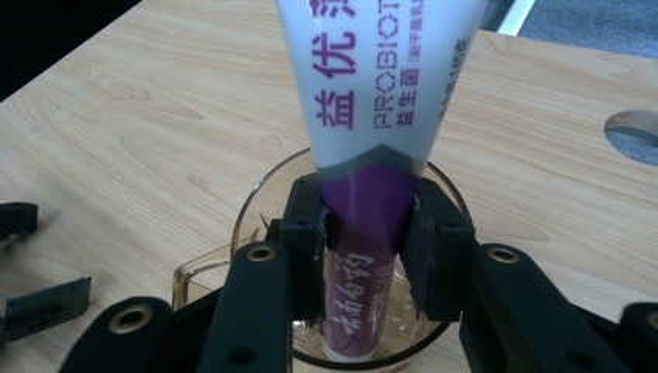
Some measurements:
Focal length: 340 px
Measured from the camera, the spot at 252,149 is 10.6in away.
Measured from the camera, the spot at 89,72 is 14.4in away.
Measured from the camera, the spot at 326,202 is 3.4in away.
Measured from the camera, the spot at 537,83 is 10.5in away.
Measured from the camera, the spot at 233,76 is 12.8in away.
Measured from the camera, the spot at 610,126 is 9.7in away.
